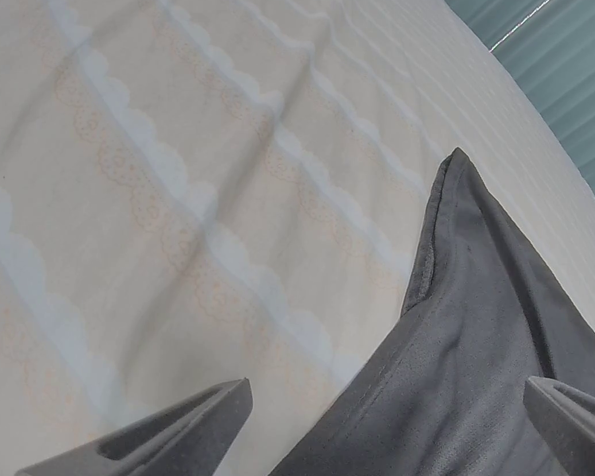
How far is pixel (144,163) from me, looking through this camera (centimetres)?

13.9

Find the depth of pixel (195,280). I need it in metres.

0.129

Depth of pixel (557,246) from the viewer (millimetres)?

330

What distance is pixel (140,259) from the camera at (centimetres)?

12.2

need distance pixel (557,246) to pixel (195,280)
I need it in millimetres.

467

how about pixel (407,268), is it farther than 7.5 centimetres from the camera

Yep.

